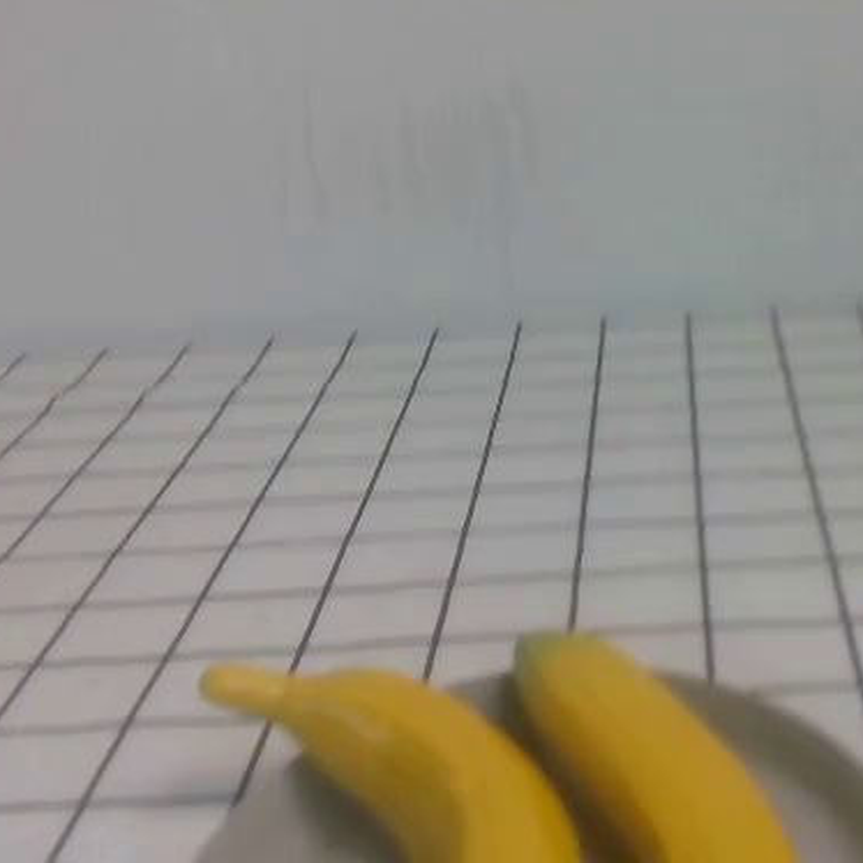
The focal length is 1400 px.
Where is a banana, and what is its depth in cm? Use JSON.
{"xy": [684, 804], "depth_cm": 34.4}
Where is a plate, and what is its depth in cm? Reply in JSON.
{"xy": [294, 818], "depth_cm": 40.9}
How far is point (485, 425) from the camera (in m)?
0.694
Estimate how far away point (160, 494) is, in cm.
64.2
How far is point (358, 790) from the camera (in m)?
0.384
